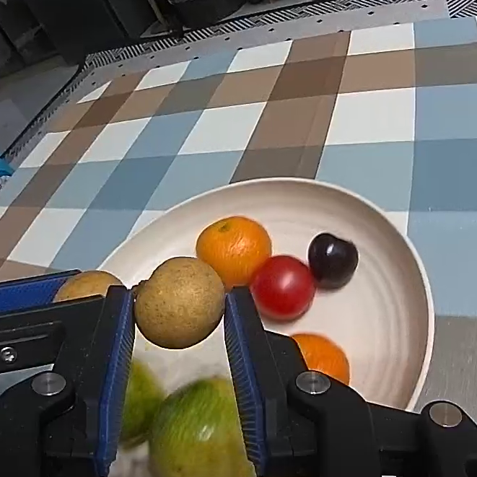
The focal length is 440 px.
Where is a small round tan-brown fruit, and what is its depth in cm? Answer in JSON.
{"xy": [178, 309], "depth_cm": 11.5}
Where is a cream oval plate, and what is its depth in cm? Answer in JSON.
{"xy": [379, 319], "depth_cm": 18.8}
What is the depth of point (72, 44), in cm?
228.7
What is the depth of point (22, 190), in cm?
47.6
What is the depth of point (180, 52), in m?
1.78
